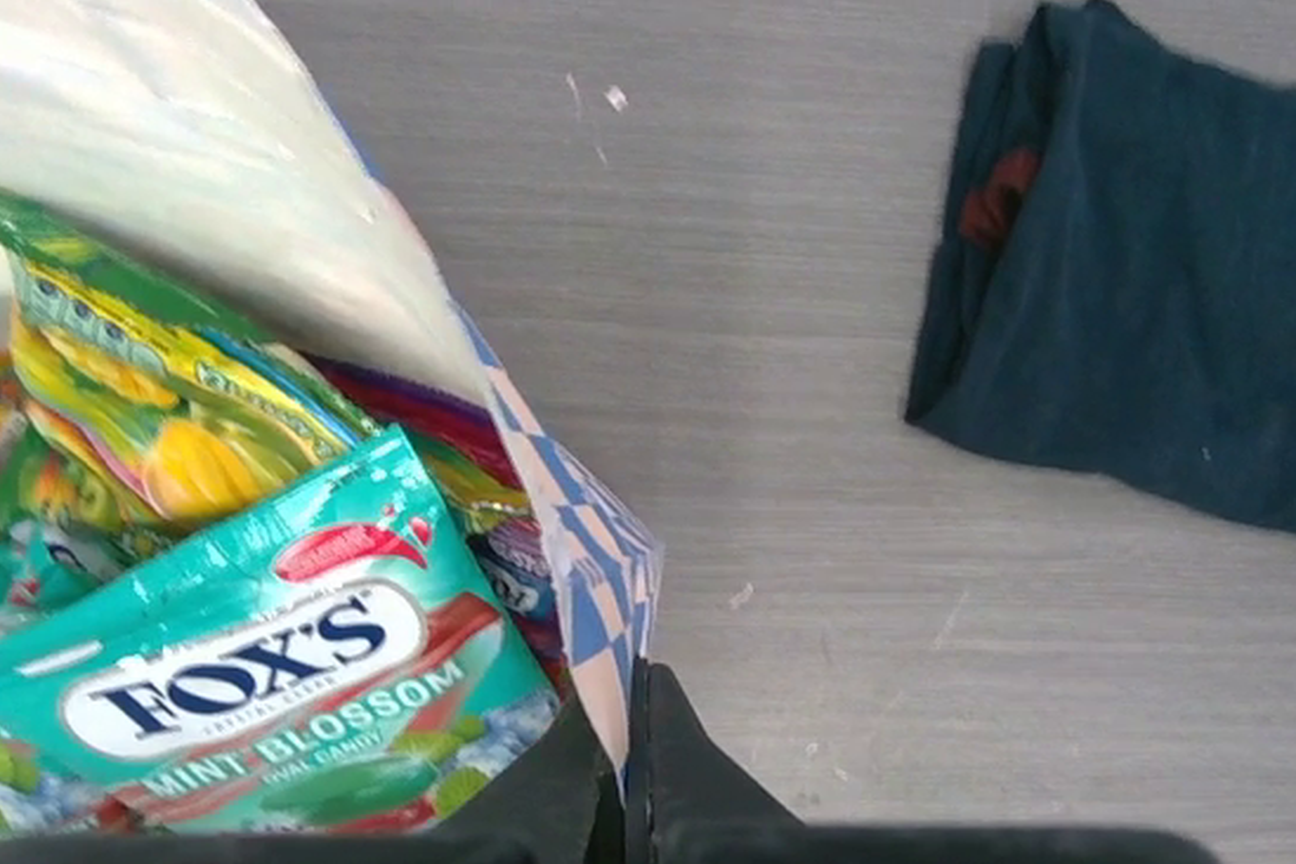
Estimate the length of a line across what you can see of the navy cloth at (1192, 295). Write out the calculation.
Physical size ≈ 16.7 cm
Opposite edges: (1149, 491), (1241, 76)
Size in the image = sqrt((1241 - 1149)^2 + (491 - 76)^2) = 425 px
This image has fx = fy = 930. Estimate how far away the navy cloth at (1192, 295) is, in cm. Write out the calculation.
Distance from the camera = focal length * physical size / size in the image = 930 * 16.7 / 425 = 36.5 cm
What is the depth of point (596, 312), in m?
0.381
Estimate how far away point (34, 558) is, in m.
0.244
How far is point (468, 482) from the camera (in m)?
0.237
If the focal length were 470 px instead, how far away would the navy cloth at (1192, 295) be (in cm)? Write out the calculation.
Distance from the camera = focal length * physical size / size in the image = 470 * 16.7 / 425 = 18.5 cm
